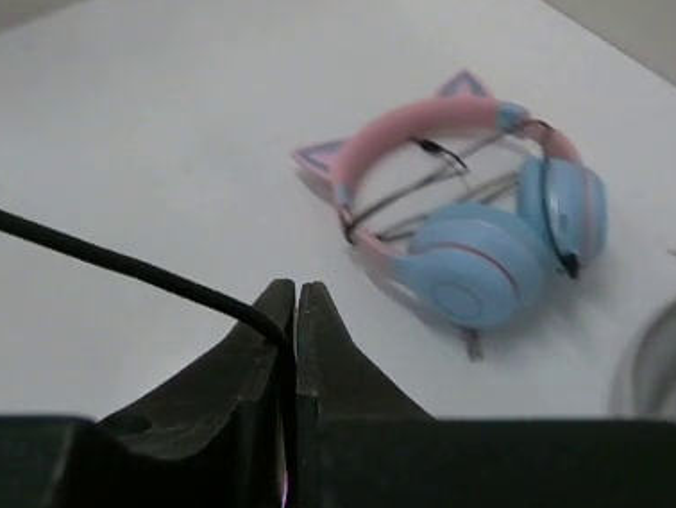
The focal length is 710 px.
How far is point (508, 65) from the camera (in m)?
0.639
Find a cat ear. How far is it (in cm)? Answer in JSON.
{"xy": [462, 86], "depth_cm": 57.9}
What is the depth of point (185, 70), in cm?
65.6
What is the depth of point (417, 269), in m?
0.439
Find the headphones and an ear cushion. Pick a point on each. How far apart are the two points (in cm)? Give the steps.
Headphones: pixel (478, 265), depth ≈ 41.4 cm
Ear cushion: pixel (578, 195), depth ≈ 43.9 cm
Difference in the image plane ≈ 8.0 cm
Depth difference = 43.9 − 41.4 = 2.5 cm
Total distance = √(difference in the image plane² + depth difference²) = √(8.0² + 2.5²) = 8.4 cm
